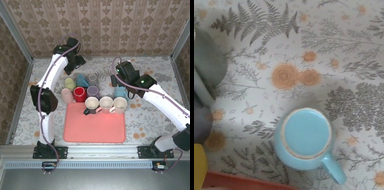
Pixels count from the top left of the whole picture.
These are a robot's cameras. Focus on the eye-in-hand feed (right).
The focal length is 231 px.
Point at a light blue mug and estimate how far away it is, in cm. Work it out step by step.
Position in the image: (304, 138)
Endpoints: (279, 158), (332, 143)
Span in pixels = sqrt((332 - 279)**2 + (158 - 143)**2) = 55 px
Real span ~ 6.1 cm
Distance = focal length * real span / span in pixels = 231 * 6.1 / 55 = 25.6 cm
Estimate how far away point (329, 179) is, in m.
0.329
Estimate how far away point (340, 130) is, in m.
0.357
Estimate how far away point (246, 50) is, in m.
0.396
